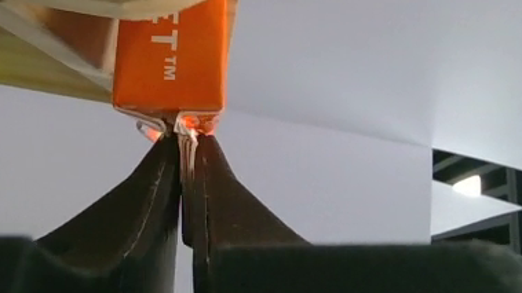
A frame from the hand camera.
<question>Work out how far the gripper fingertips are from the orange pack.</question>
<answer>2.9 centimeters.</answer>
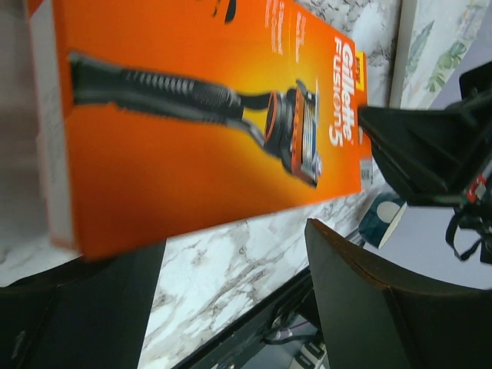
<question>Work out how far the gripper fingertips are from the orange pack located at (194, 114).</question>
<answer>6.6 centimeters.</answer>
